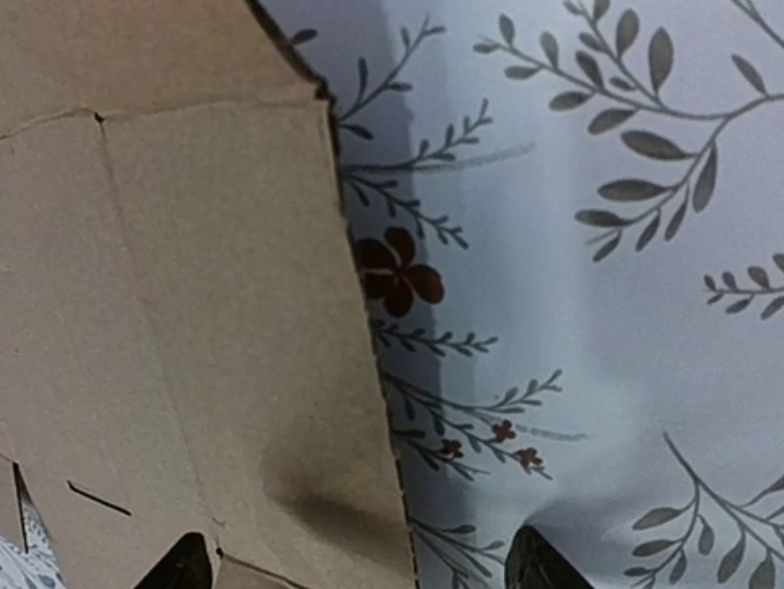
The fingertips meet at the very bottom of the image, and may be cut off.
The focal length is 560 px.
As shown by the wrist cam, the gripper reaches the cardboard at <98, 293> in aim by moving up.
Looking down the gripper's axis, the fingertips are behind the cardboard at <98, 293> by 4.0 cm.
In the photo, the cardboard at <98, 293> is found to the left of the gripper.
